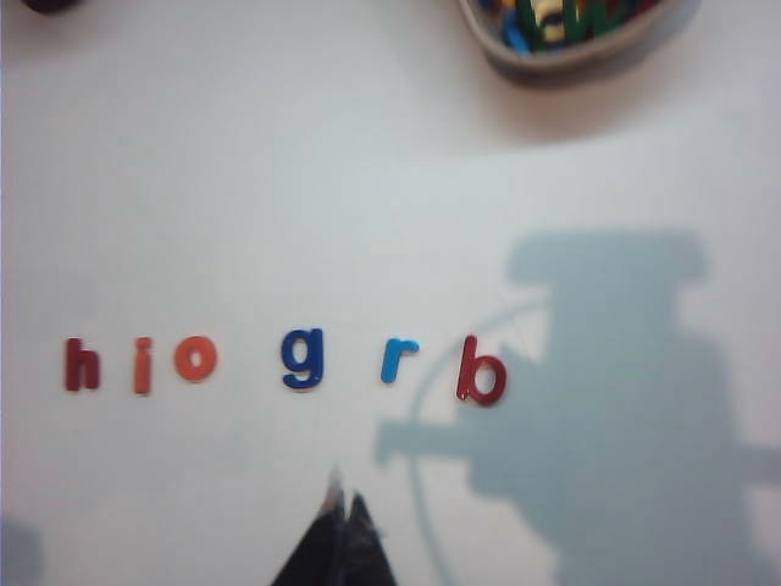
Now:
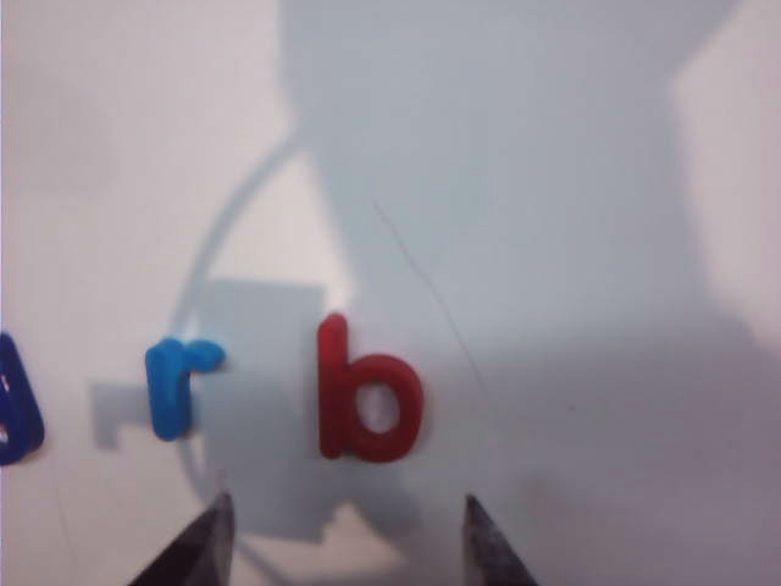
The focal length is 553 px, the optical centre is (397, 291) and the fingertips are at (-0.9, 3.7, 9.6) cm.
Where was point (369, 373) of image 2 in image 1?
[484, 362]
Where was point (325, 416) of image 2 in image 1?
[461, 379]
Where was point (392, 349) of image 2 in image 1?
[495, 355]
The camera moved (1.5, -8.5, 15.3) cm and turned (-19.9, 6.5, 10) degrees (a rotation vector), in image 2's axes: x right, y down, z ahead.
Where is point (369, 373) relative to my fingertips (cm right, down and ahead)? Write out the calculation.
Same point in image 1: (484, 362)
Lens distortion: small
Without the rotation = (484, 362) rotated by (19.9, -6.5, -10) degrees = (415, 158)
Disparity in y = 158 - 373 = -215 px
Pixels from centre = 158 - 291 = -133 px
Depth = (focal length * move down - pixels from centre * move ahead) / disparity = (553 * (-8.5) - (-133) * 15.3) / (-215) = (-4700.5 - (-2034.9)) / (-215) = -2665.6 / (-215) = 12.4 cm
Right of the camera = (x - centre x) * depth / focal length = (369 - 397) * 12.4 / 553 = -0.6 cm
Down from the camera = (y - centre y) * depth / focal length = (373 - 291) * 12.4 / 553 = 1.8 cm
From the fingertips = (right, down, depth) - fingertips = (-0.6, 1.8, 12.4) - (-0.9, 3.7, 9.6) = (0.3, -1.9, 2.8) cm
Would closing now pinch that exact spot? no
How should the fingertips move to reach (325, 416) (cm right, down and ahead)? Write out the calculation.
Same point in image 1: (461, 379)
Lens distortion: small
Without the rotation = (461, 379) rotated by (19.9, -6.5, -10) degrees = (395, 179)
Disparity in y = 179 - 416 = -237 px
Pixels from centre = 179 - 291 = -112 px
Depth = (focal length * move down - pixels from centre * move ahead) / disparity = (553 * (-8.5) - (-112) * 15.3) / (-237) = (-4700.5 - (-1713.6)) / (-237) = -2986.9 / (-237) = 12.6 cm
Right of the camera = (x - centre x) * depth / focal length = (325 - 397) * 12.6 / 553 = -1.6 cm
Down from the camera = (y - centre y) * depth / focal length = (416 - 291) * 12.6 / 553 = 2.8 cm
From the fingertips = (right, down, depth) - fingertips = (-1.6, 2.8, 12.6) - (-0.9, 3.7, 9.6) = (-0.7, -0.9, 3.0) cm
Would closing now pinch that exact spot? no
